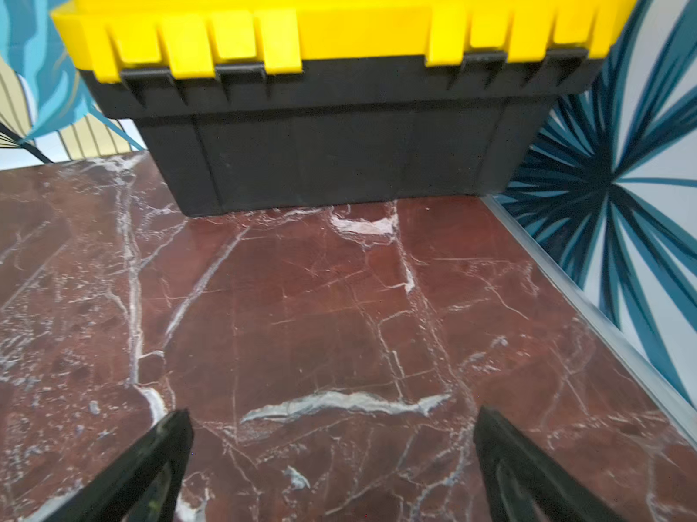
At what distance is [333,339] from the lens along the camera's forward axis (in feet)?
0.699

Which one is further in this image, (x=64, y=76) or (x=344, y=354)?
(x=64, y=76)

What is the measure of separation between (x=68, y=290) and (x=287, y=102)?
0.742ft

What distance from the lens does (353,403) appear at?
0.619 ft

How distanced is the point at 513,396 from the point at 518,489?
0.132 meters

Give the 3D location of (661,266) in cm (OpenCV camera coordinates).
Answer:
(24.1, 0.4, 24.3)

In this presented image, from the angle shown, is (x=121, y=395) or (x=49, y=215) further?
(x=49, y=215)

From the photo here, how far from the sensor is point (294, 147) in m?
0.237

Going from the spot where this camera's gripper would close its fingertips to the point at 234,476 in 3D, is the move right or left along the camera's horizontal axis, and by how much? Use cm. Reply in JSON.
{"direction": "left", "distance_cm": 5.9}

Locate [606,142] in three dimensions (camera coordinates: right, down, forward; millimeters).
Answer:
(215, -93, 259)

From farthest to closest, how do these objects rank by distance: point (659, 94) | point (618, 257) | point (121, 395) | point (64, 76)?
point (64, 76), point (618, 257), point (659, 94), point (121, 395)

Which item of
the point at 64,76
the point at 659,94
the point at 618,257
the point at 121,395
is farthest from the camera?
the point at 64,76

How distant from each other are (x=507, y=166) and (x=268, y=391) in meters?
0.276

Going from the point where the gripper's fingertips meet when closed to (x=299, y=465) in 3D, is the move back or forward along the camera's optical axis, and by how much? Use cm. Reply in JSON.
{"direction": "forward", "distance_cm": 7.2}

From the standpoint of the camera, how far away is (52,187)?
0.301 m

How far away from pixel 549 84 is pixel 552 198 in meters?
0.131

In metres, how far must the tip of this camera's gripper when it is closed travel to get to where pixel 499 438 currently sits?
0.049

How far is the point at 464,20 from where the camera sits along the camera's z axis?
18.1 centimetres

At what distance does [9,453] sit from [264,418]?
147 mm

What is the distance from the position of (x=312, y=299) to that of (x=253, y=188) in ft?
0.372

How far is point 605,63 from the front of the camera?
0.811ft

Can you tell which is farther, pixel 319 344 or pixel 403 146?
pixel 403 146

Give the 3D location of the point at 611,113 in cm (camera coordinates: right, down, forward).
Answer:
(21.3, -11.2, 25.1)

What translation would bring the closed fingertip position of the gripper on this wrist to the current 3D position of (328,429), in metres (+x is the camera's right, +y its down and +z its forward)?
(-0.007, 0.046, 0.083)

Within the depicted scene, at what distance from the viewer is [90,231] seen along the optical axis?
26.5cm

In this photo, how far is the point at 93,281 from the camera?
0.762 ft

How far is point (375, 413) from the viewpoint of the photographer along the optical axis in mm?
186
